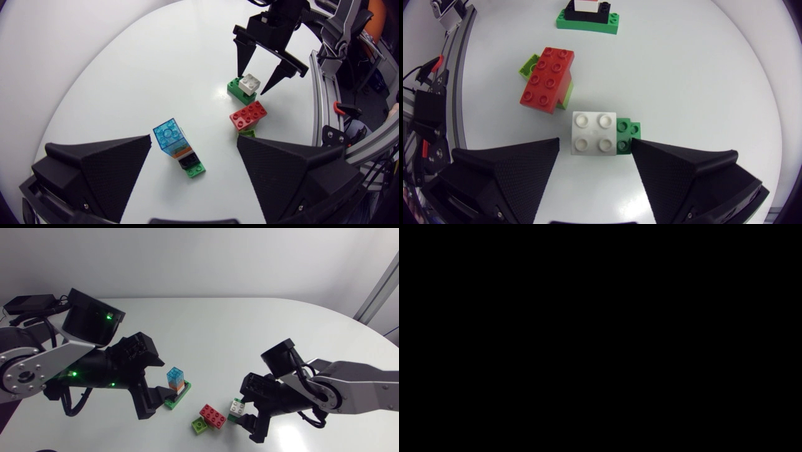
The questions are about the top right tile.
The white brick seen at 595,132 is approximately 3.2 cm in width.
